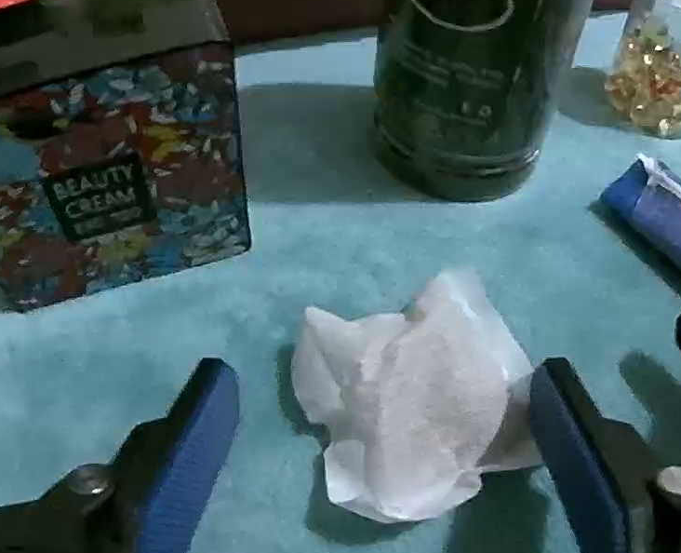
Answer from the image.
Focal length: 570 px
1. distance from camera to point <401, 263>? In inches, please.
Relative to the camera, point <401, 263> sits at a depth of 5.9 in.
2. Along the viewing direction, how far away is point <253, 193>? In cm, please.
Measured from the camera, point <253, 193> is 16.3 cm away.
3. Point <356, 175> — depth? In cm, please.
Point <356, 175> appears at a camera distance of 17.0 cm.
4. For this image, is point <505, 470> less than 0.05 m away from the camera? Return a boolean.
false
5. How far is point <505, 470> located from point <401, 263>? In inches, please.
Taking depth into account, point <505, 470> and point <401, 263> are 2.4 in apart.
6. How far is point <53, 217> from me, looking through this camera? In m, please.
The camera sees point <53, 217> at a depth of 0.115 m.
